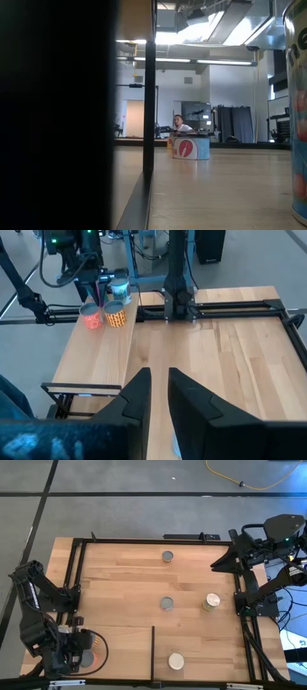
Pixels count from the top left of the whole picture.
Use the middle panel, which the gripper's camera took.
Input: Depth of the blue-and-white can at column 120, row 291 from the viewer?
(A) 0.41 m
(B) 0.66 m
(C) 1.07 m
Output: (B) 0.66 m
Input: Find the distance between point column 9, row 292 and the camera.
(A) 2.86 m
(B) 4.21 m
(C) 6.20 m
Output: (A) 2.86 m
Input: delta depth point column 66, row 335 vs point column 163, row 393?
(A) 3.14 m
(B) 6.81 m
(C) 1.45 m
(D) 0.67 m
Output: (C) 1.45 m
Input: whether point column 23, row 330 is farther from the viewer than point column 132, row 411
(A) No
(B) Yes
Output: (B) Yes
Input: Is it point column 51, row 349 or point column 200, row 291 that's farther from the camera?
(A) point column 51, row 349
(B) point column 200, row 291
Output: (A) point column 51, row 349
